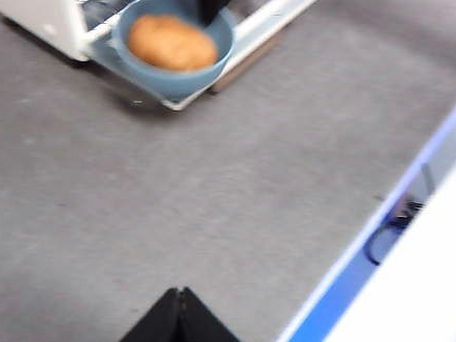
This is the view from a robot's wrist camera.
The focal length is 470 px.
Query: depth from camera for the smooth oval orange-brown potato seen at (167, 43)
Options: 100.0 cm | 51.6 cm
Result: 51.6 cm
Query: What's the span of the smooth oval orange-brown potato seen at (167, 43) along its longest direction?
Options: 10.0 cm | 4.7 cm
Result: 10.0 cm
Query: What is the true 3D distance from the blue bowl seen at (174, 84) to the smooth oval orange-brown potato seen at (167, 43)?
Options: 2.6 cm | 0.7 cm | 5.0 cm | 1.3 cm
Result: 5.0 cm
Query: How far is the blue bowl seen at (174, 84) from me, looking through this camera?
Options: 29.2 cm | 87.8 cm | 50.6 cm | 152.3 cm
Result: 50.6 cm
